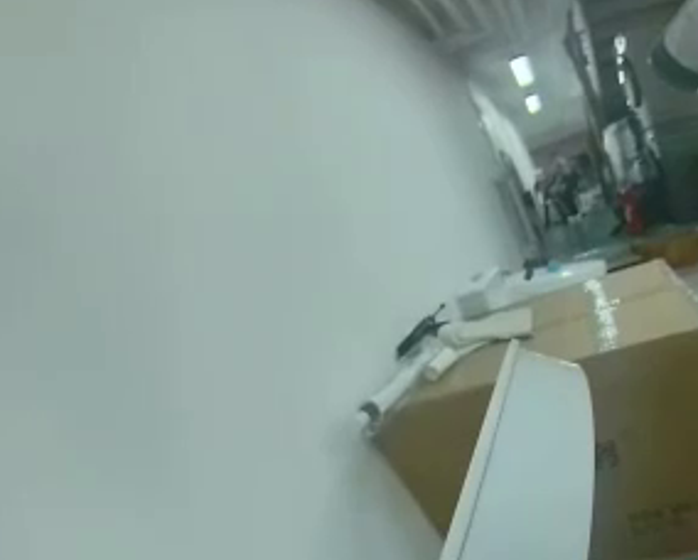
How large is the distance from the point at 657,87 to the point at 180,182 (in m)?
3.284

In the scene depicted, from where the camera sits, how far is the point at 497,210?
2972 millimetres

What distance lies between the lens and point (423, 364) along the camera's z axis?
0.914m

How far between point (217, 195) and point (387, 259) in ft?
1.961

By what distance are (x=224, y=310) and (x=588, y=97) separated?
435.9cm

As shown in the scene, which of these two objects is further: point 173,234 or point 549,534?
point 173,234

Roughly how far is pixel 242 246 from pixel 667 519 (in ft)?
3.739

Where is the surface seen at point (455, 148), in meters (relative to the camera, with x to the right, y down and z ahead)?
(0.663, -0.912, 2.524)

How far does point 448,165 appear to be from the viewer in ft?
7.345

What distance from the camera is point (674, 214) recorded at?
7.584ft

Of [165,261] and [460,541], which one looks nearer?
[460,541]

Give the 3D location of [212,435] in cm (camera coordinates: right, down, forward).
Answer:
(-23.9, 24.1, 60.0)

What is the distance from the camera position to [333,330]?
93.7 cm

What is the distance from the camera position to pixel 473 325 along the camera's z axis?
1.065 m

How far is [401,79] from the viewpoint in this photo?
2164mm

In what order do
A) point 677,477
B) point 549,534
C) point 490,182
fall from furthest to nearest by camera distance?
point 490,182 > point 677,477 > point 549,534

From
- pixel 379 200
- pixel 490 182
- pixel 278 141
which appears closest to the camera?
pixel 278 141

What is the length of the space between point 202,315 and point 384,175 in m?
0.998

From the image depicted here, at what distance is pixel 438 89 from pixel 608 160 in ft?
6.787

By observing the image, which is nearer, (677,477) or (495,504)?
(495,504)

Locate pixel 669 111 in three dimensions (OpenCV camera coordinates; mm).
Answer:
(2263, -1543, 2255)

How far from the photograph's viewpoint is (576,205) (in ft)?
11.586

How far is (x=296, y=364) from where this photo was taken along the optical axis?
0.805 metres
